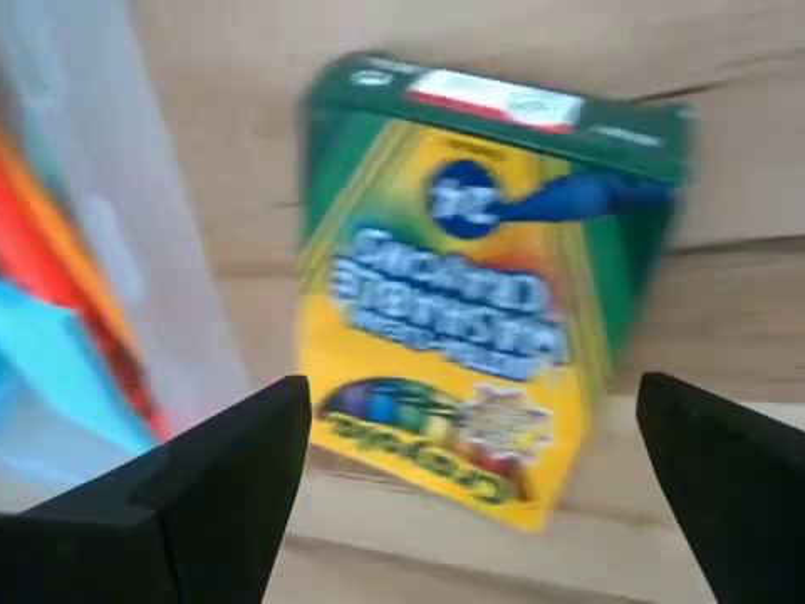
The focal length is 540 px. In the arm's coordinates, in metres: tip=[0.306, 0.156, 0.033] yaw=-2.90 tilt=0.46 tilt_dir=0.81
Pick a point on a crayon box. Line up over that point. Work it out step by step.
Crayon box: at (488, 275)
Going straight down, the gripper lands at: (496, 366)
Gap right in the image ≈ -0.004 m
Gap up in the image ≈ 0.021 m
Image right, in the arm's axes = (cos(yaw), sin(yaw)) = (cos(-2.90), sin(-2.90)) = (-0.971, -0.239)
Image up, in the arm's axes = (-sin(yaw), cos(yaw)) = (0.239, -0.971)
Move = gap right × image right + gap up × image up = -0.004 × (-0.971, -0.239) + 0.021 × (0.239, -0.971) = (0.009, -0.019) m
Goal = tip + move = (0.306, 0.156) + (0.009, -0.019) = (0.315, 0.137) m
Length of the move = √(0.009² + (-0.019)²) = 0.021 m
Lined up to begin with (within 0.02 m)? 0.021 ≥ 0.02, so no
